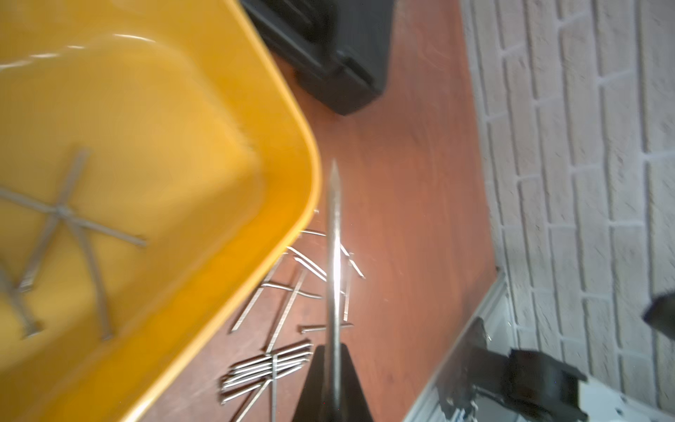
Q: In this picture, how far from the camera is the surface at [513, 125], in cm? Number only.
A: 52.7
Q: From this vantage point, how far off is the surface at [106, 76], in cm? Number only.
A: 14.6
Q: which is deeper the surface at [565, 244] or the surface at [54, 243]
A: surface at [565, 244]
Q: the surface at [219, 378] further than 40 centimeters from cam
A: No.
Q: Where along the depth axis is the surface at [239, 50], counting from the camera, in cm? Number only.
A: 14.5
